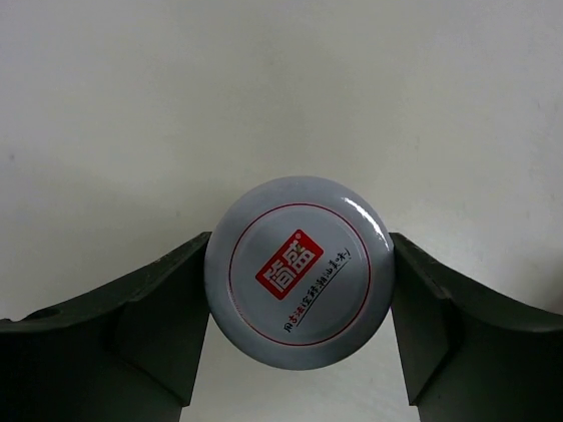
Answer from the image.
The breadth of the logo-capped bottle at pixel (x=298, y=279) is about 6 centimeters.
